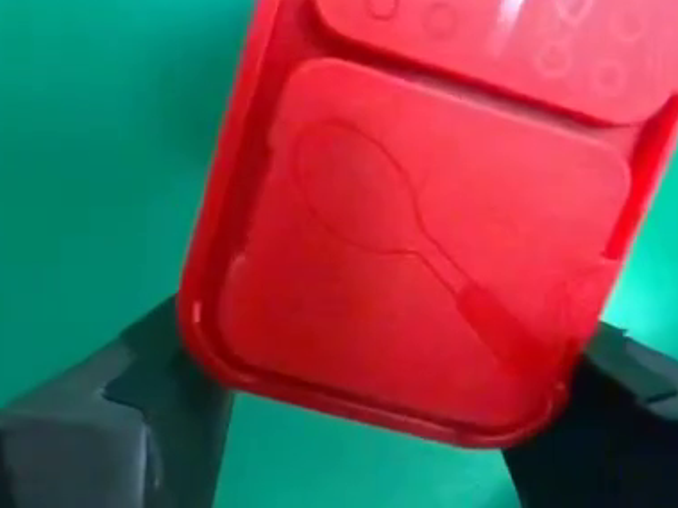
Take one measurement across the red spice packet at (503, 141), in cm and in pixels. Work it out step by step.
True size ≈ 4.7 cm
Edges: (240, 68), (655, 184)
Size in the image = sqrt((655 - 240)^2 + (184 - 68)^2) = 431 px
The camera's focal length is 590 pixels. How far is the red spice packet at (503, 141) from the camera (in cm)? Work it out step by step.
Distance = focal length * true size / size in the image = 590 * 4.7 / 431 = 6.4 cm
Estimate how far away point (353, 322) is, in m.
0.065
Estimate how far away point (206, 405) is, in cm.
8.3
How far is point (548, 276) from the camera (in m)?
0.064
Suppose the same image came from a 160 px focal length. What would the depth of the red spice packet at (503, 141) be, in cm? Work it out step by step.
Distance = focal length * true size / size in the image = 160 * 4.7 / 431 = 1.7 cm
